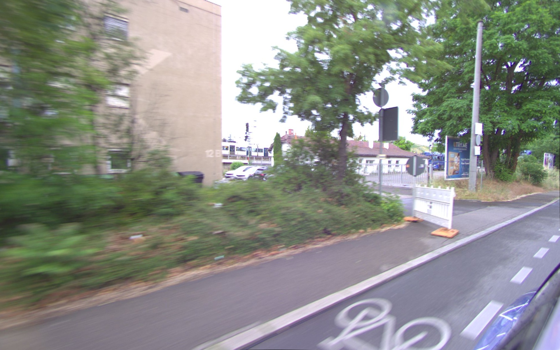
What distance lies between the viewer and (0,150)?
383cm

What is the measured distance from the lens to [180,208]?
5228 millimetres

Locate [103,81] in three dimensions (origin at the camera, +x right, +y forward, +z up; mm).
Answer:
(-2509, 4204, 1255)

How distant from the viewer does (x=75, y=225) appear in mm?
4573

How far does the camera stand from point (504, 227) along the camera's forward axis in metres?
8.02

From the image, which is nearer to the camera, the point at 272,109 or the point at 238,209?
the point at 238,209

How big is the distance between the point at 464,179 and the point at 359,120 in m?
10.8

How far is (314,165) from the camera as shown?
1147cm

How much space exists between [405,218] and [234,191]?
217 inches

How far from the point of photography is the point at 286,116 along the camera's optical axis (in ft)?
30.7

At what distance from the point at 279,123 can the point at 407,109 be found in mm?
16561

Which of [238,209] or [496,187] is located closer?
[238,209]

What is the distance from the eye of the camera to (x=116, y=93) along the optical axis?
21.0 ft

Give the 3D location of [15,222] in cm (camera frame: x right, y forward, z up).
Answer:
(-412, 457, -77)

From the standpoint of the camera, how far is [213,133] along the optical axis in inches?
665

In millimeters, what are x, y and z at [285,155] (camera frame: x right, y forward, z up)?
(345, 10738, 590)

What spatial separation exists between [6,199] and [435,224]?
888 centimetres

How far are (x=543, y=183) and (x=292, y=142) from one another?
27.6 meters

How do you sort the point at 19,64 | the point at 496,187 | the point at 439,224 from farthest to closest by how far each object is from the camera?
1. the point at 496,187
2. the point at 439,224
3. the point at 19,64

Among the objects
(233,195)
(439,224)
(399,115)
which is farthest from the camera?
(399,115)

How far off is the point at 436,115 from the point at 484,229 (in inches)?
564

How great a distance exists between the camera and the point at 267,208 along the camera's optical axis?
236 inches

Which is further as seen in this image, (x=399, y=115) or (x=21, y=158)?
(x=399, y=115)
